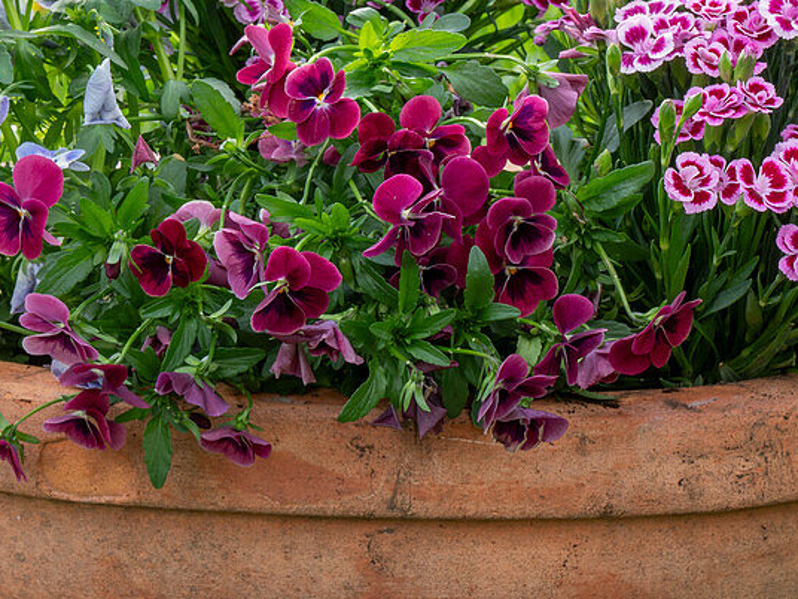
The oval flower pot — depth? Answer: about 931mm
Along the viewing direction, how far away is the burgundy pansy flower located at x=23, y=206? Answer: about 886mm
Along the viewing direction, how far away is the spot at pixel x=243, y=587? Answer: about 940mm
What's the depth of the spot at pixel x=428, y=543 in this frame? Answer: about 931mm
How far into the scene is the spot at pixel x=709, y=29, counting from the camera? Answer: about 896mm
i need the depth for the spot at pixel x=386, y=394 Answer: about 896mm
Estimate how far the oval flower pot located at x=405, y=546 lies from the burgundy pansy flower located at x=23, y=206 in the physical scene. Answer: about 195mm
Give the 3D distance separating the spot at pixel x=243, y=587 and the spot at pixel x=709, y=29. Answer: about 276mm
